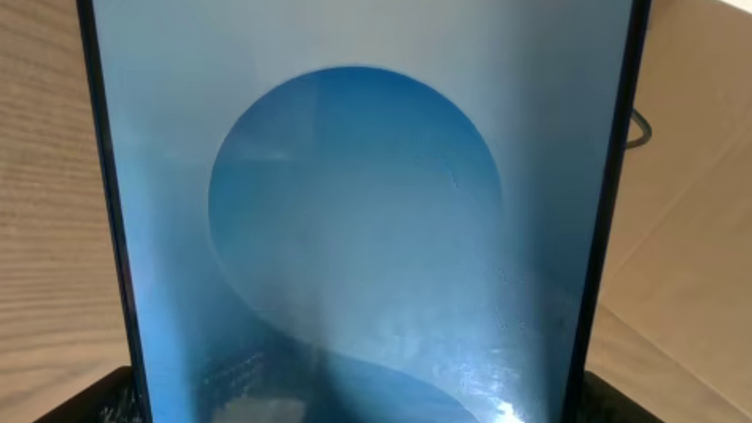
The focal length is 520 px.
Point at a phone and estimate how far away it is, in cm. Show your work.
Pixel: (364, 81)
Edges: (110, 214), (609, 214)
Size in pixels = 609 - 110 = 499 px
Actual size ≈ 7.3 cm
Depth = focal length × actual size / size in pixels = 520 × 7.3 / 499 = 7.6 cm
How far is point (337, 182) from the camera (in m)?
0.07
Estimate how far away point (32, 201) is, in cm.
18.0
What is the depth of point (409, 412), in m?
0.09
